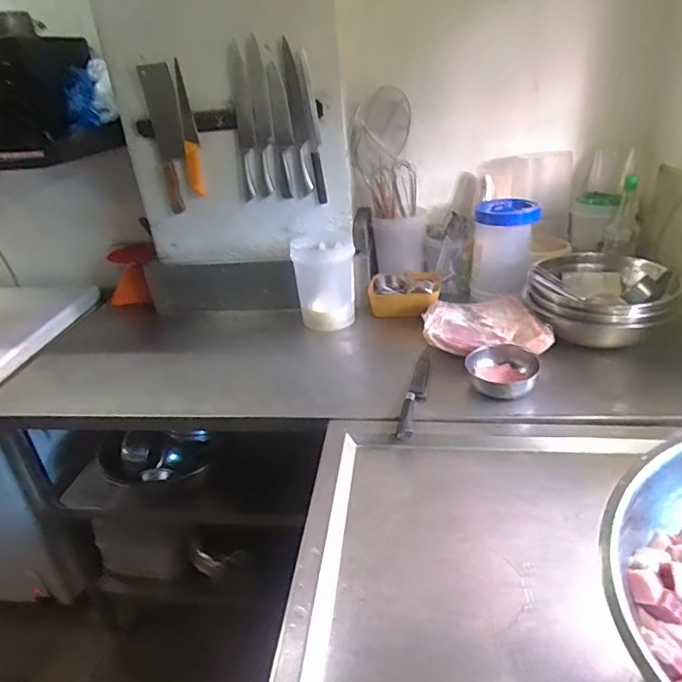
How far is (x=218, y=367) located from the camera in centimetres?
138.0

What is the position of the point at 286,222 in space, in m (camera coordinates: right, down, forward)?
(-0.158, -0.346, 1.497)

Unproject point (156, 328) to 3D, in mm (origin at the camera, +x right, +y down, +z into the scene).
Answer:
(-609, -43, 1685)

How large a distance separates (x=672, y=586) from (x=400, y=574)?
34.0 centimetres

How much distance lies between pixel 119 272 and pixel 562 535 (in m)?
1.765

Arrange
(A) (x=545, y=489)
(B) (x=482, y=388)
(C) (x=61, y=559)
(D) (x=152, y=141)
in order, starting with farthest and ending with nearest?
1. (C) (x=61, y=559)
2. (D) (x=152, y=141)
3. (B) (x=482, y=388)
4. (A) (x=545, y=489)

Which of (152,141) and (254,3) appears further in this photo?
(152,141)

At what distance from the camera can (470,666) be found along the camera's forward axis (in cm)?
62.8

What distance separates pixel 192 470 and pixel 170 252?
0.681 m

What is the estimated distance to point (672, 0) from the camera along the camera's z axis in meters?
1.362

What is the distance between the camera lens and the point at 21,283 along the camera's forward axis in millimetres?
1938

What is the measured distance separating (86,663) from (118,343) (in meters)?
1.123

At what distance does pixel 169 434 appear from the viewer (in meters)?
1.364

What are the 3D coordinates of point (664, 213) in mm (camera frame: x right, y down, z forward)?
(817, -322, 1307)

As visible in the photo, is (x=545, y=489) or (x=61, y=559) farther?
(x=61, y=559)

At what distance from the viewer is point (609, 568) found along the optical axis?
54.0 cm

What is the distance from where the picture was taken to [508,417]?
40.51 inches

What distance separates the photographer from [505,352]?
1.139 meters

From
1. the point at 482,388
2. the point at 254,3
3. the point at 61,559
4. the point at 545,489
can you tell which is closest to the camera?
the point at 545,489

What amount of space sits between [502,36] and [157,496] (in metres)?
1.746

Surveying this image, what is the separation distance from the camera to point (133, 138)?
1.562 m

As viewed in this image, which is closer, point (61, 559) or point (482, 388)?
point (482, 388)

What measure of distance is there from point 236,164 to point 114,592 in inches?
57.48
